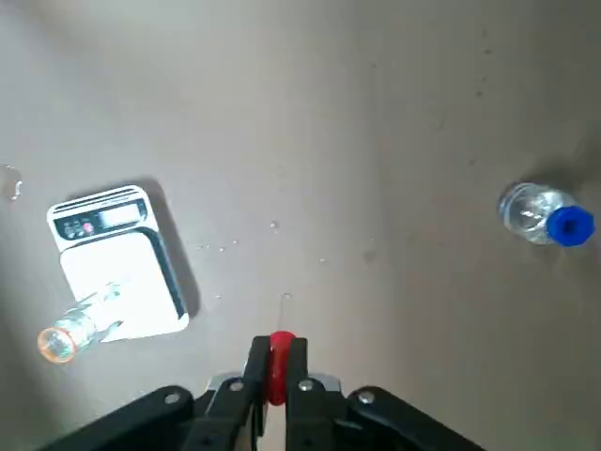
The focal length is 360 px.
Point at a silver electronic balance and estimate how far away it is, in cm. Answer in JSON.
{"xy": [107, 234], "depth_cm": 47.2}
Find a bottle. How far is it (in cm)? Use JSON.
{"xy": [541, 213], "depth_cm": 34.2}
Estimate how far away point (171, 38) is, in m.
0.419
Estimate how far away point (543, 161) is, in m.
0.405
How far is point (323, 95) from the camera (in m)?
0.415
